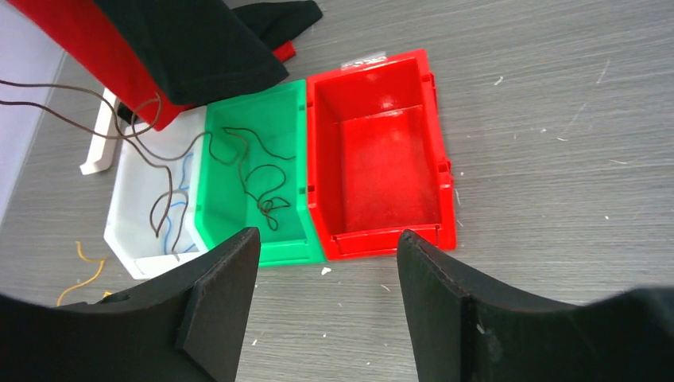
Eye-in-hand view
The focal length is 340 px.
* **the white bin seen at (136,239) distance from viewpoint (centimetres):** 40
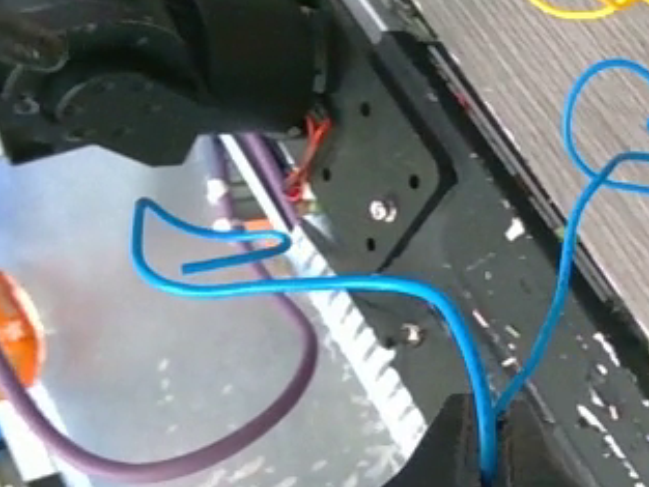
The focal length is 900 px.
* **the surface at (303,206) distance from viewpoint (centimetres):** 43
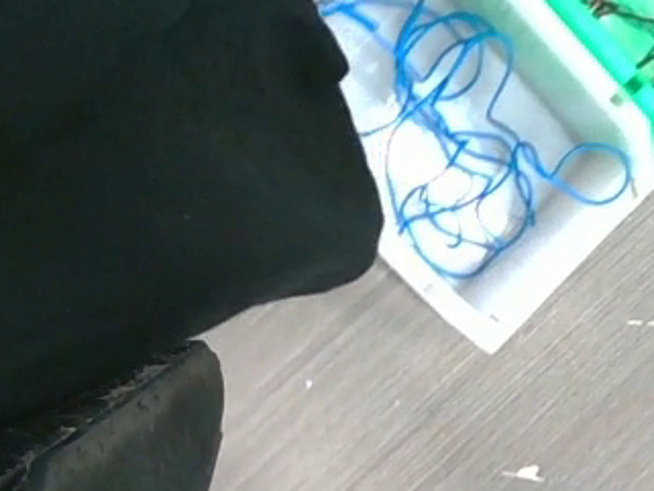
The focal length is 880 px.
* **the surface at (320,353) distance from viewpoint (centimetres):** 45
